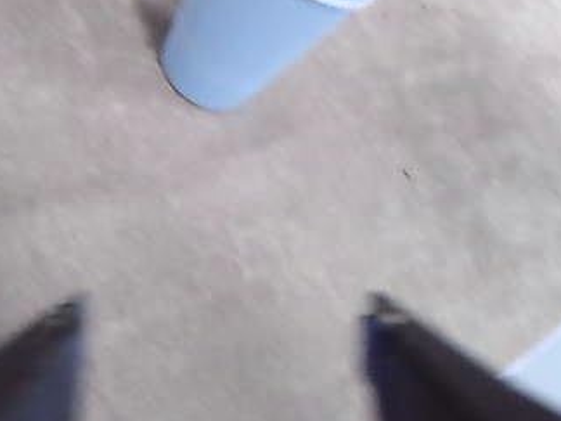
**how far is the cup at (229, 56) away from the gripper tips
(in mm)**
~275 millimeters

